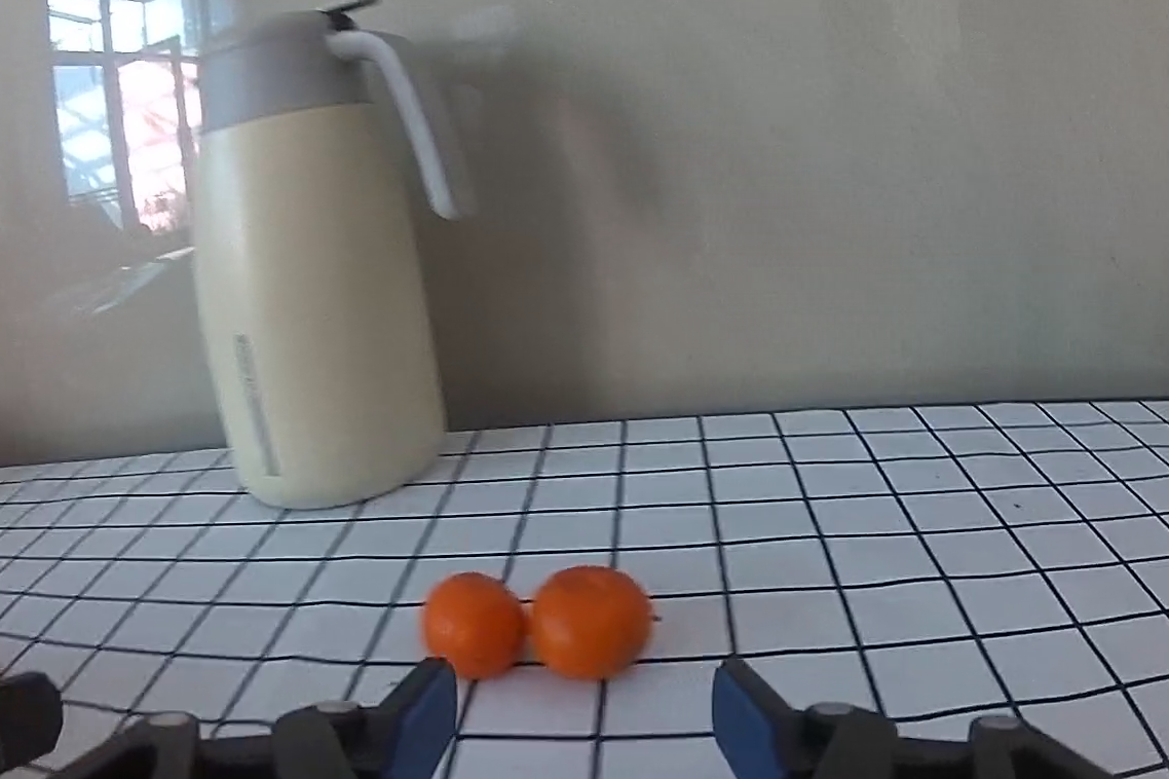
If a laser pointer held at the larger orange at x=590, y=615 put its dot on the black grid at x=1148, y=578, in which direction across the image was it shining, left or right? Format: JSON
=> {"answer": "right"}
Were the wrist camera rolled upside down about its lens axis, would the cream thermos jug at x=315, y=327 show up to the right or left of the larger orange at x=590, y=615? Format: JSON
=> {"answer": "right"}
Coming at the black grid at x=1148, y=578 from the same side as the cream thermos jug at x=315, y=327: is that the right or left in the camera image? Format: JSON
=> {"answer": "left"}
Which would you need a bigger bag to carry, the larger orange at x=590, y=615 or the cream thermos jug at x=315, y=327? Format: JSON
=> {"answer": "the cream thermos jug"}
